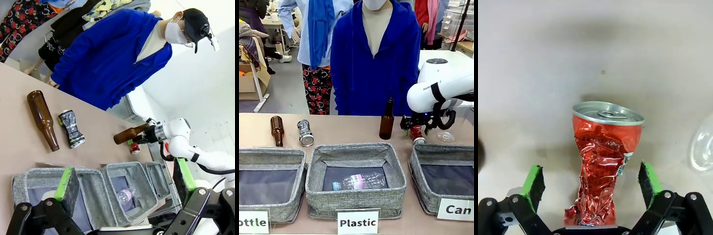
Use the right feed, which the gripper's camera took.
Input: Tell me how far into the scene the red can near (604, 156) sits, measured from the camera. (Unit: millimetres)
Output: approx. 115 mm
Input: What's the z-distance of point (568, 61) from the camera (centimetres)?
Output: approx. 14.2 cm
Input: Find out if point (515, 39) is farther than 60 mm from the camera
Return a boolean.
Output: true
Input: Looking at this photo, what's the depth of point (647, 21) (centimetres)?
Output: approx. 13.7 cm
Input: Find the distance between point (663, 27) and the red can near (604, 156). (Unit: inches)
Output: approx. 4.9 in
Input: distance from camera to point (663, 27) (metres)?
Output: approx. 0.139 m
